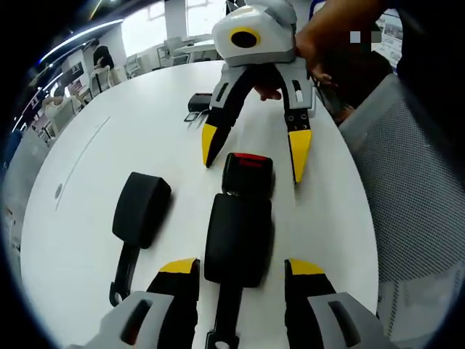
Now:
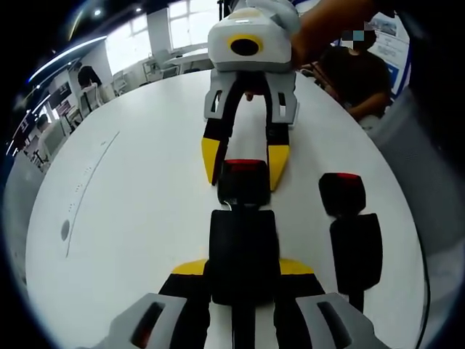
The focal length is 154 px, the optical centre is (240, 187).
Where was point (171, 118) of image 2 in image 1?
[147, 107]
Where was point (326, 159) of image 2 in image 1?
[257, 144]
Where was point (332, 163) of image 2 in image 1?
[262, 149]
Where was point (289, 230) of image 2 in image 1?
[183, 200]
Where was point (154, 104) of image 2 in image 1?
[142, 93]
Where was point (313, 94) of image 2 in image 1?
hidden
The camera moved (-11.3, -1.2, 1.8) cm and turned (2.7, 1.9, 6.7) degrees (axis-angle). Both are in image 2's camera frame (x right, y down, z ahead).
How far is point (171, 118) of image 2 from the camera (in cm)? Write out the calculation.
In image 1: (147, 107)
Lens distortion: too large to triangulate
Depth ~ 26.7 cm
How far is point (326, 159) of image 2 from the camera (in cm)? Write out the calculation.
In image 1: (257, 144)
Lens distortion: too large to triangulate
Depth ~ 19.3 cm
